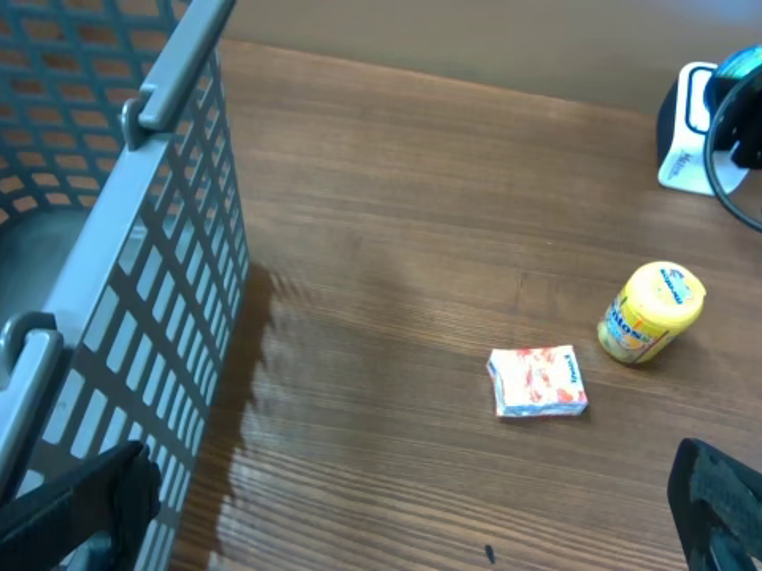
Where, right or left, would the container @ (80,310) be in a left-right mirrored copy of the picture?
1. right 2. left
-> 1
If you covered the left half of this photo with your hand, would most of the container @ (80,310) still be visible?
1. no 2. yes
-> 1
